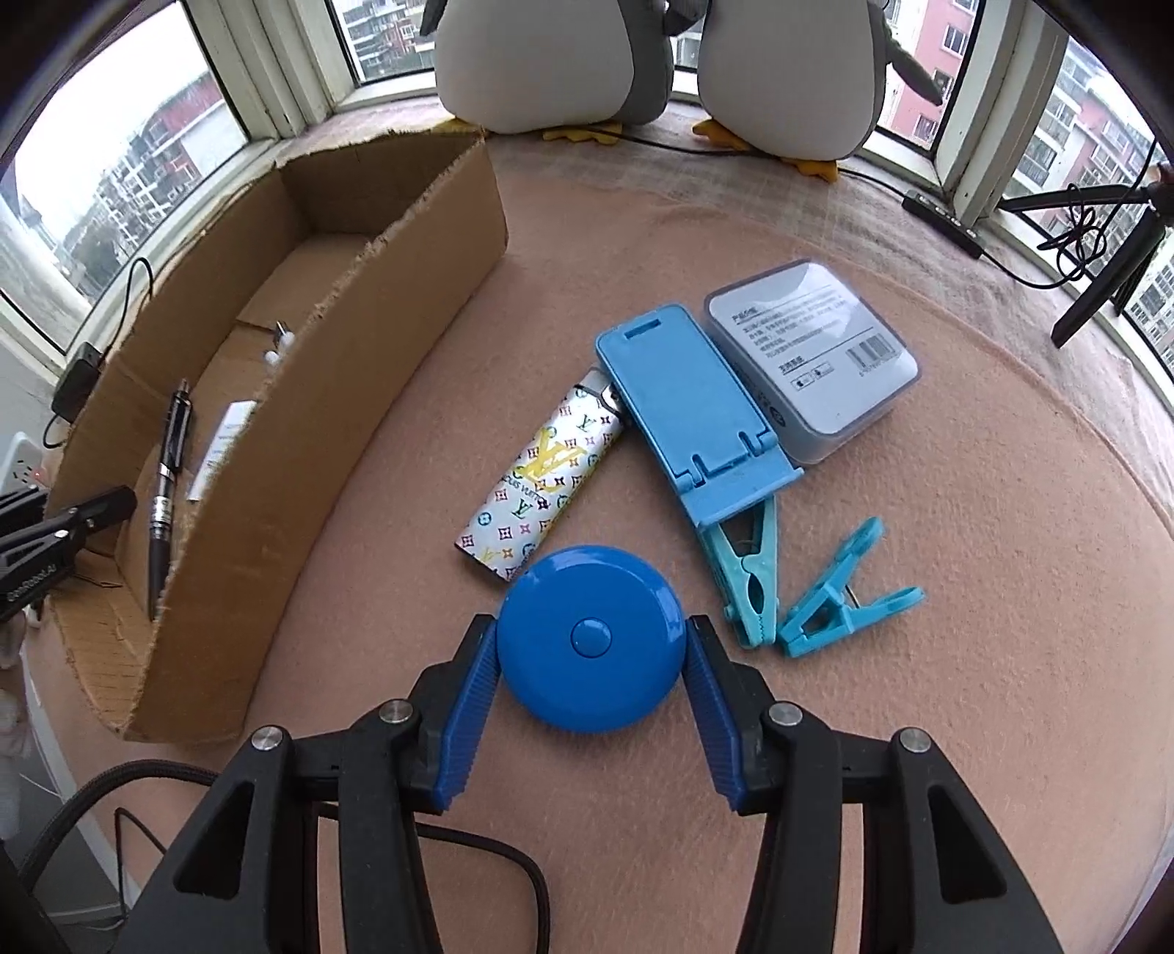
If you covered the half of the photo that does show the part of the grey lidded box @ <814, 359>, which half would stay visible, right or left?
left
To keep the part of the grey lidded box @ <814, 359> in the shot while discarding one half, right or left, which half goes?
left
